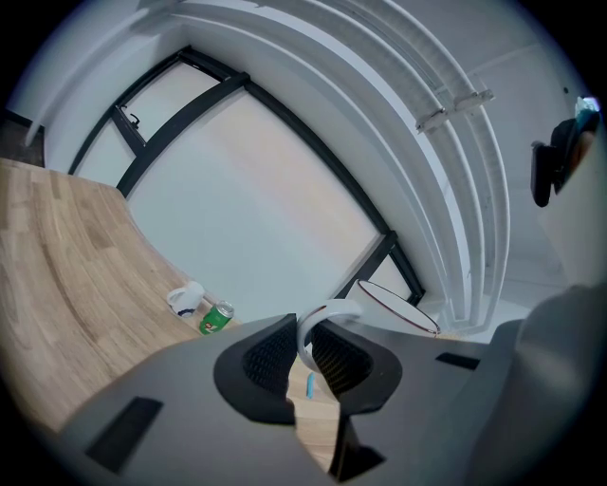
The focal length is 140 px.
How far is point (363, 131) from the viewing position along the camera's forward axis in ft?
2.036

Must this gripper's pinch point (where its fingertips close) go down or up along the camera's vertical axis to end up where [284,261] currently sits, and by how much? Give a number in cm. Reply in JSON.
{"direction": "down", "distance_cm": 5.5}

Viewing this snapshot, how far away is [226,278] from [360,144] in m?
1.137

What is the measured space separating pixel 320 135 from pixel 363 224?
0.723m

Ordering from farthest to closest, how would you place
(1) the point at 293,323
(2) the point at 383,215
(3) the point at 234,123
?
1. (2) the point at 383,215
2. (3) the point at 234,123
3. (1) the point at 293,323

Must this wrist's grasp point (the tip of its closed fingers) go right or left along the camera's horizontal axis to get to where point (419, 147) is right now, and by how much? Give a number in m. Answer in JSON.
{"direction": "right", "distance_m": 0.635}

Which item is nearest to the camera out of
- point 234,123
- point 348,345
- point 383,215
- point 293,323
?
point 348,345

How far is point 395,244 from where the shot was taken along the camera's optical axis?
3.587 feet

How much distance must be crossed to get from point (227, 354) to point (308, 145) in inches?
43.79

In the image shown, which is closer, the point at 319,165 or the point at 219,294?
the point at 219,294

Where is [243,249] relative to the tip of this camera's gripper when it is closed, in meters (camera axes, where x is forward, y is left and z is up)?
(0.731, 0.372, 0.027)

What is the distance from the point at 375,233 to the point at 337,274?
469 millimetres

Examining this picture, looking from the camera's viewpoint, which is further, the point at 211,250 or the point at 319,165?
the point at 319,165

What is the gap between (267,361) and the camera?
6.9cm

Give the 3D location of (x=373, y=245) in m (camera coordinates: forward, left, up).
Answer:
(1.114, -0.579, -0.004)

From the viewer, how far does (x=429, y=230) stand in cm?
83.2

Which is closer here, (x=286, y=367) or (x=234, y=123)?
(x=286, y=367)

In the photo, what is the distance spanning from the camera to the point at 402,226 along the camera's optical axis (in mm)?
943

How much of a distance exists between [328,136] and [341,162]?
0.669ft

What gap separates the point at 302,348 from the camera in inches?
3.71

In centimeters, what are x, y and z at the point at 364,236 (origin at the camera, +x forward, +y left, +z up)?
(108.9, -49.1, 6.4)

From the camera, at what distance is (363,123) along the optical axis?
0.608m

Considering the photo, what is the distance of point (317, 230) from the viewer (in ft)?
3.169

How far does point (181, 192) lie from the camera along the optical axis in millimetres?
694

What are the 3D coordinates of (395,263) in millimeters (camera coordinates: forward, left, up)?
(1165, -843, -168)

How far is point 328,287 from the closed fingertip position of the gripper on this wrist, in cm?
98.4

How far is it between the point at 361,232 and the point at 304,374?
0.988 m
